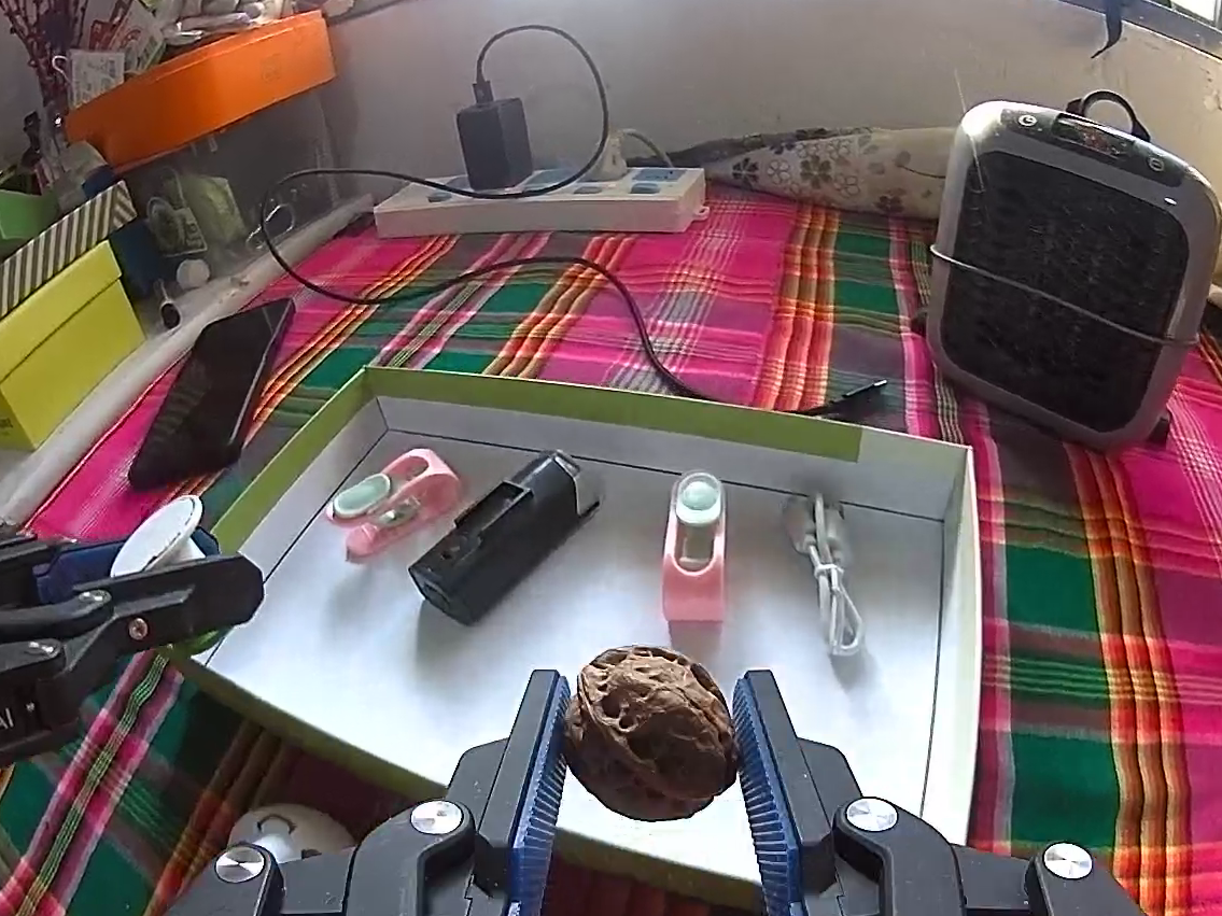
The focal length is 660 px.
**If the wrinkled brown walnut rolls and bumps the pink clip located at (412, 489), does the pink clip get pushed left or right as the camera sees it?
(A) left (B) right**
A

**Would pulling the pink clip toward the power strip mean dragging it to the left in the image?
(A) no (B) yes**
A

**Does the pink clip miss out on being the more distant of it and the wrinkled brown walnut from the lens?
(A) yes (B) no**
B

**Suppose the image is mirrored top-to-bottom; is the power strip then positioned lower in it than the pink clip?
(A) no (B) yes**
B

**If this picture were rotated 90 degrees clockwise, which of the wrinkled brown walnut or the power strip would be further left?
(A) the power strip (B) the wrinkled brown walnut**
B

